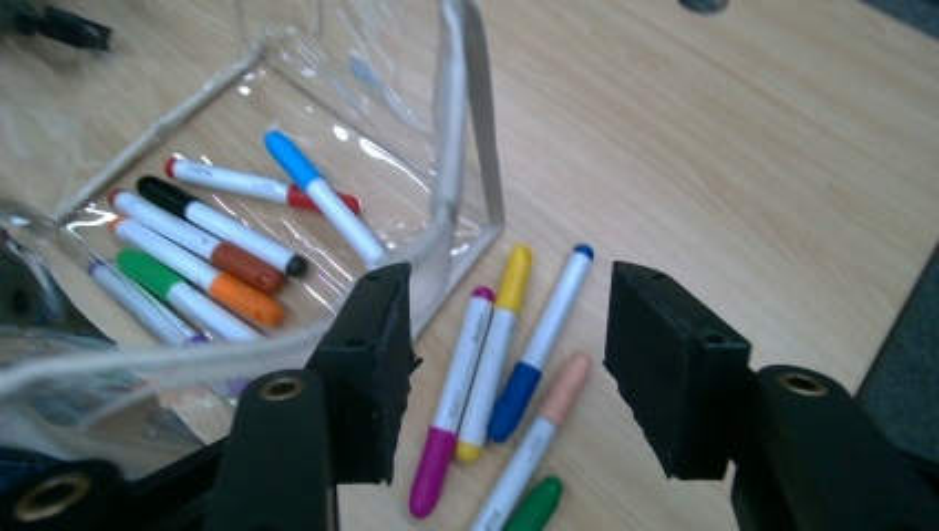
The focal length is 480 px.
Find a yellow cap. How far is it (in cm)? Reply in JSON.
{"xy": [510, 297], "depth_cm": 29.7}
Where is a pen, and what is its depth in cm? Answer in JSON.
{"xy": [512, 401], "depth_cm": 27.5}
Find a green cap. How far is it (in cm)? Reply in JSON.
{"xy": [138, 264], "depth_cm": 30.0}
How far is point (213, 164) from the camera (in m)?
0.343
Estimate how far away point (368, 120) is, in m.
0.360
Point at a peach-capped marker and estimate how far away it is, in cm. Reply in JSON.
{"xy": [568, 383], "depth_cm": 28.0}
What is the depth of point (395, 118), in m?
0.361
